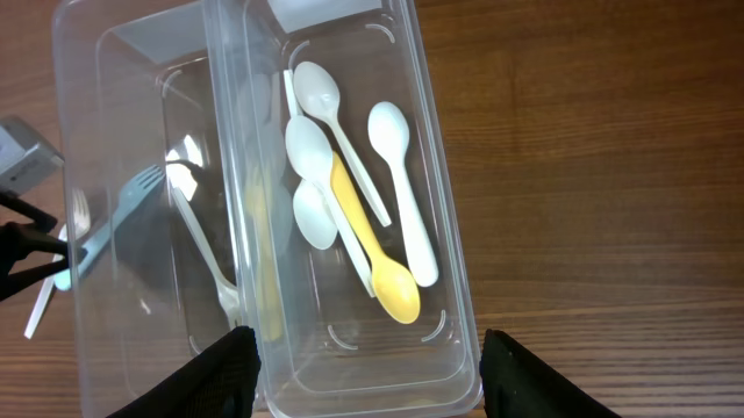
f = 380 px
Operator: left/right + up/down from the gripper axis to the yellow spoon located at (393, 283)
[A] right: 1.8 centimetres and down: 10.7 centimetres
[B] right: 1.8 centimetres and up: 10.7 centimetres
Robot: [A]
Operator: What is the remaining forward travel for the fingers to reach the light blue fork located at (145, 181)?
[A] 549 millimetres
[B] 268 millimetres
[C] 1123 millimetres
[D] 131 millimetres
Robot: [B]
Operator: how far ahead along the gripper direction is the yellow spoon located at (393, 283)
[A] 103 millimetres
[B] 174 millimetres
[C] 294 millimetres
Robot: [B]
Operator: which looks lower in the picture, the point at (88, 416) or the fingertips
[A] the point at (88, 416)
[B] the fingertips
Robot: [A]
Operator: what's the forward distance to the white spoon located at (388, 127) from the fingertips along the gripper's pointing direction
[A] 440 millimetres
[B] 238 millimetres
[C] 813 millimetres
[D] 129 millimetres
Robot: [B]
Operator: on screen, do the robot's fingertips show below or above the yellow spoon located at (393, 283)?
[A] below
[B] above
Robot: [A]
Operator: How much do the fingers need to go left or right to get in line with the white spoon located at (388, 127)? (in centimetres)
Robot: right: 1.5 centimetres
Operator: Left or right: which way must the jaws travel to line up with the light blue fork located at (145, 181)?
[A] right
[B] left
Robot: [B]
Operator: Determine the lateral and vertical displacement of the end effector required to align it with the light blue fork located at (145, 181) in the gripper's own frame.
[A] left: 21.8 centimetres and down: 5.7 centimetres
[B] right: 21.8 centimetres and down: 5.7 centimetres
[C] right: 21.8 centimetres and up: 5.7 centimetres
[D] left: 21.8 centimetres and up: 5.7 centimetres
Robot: [A]
